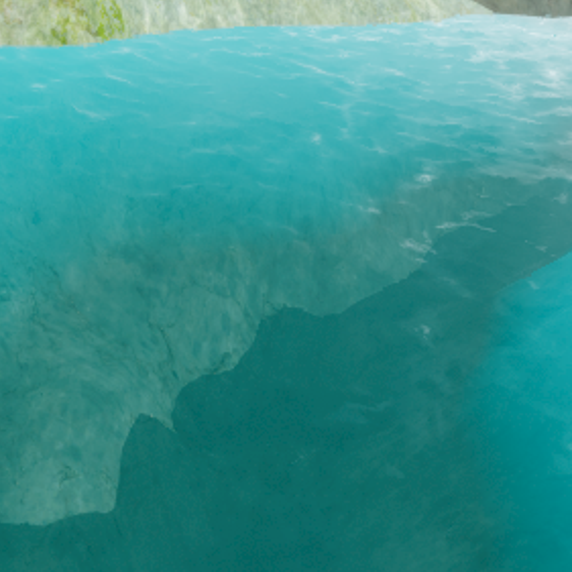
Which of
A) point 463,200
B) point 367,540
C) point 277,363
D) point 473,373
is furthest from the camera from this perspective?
point 463,200

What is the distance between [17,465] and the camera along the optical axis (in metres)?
12.8

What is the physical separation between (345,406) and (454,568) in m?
6.93

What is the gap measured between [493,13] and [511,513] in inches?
976

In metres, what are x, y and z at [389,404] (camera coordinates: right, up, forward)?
(2.59, -3.17, 19.00)

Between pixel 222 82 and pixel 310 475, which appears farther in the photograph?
pixel 222 82

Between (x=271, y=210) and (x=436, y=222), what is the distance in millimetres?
8604

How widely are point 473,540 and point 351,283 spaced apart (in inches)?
378

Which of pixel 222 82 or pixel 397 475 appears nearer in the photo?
pixel 397 475

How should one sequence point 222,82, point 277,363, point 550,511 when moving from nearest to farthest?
1. point 550,511
2. point 277,363
3. point 222,82

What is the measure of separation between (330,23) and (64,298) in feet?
50.7

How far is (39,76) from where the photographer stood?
684 inches

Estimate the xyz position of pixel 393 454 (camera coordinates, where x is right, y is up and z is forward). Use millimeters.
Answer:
(2309, -3914, 16381)

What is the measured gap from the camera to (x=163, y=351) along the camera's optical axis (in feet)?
56.9

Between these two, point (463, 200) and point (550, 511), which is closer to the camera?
point (550, 511)

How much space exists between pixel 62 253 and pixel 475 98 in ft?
60.0

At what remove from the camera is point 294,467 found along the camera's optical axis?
17856 millimetres

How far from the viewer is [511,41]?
31.5 m

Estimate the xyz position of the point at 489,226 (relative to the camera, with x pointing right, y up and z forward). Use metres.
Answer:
(7.29, 2.31, 26.78)

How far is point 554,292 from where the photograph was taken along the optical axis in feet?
57.2

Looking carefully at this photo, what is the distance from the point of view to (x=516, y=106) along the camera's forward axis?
96.3 feet

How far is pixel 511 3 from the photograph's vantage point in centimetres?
3195

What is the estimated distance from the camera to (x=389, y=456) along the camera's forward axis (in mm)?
16429
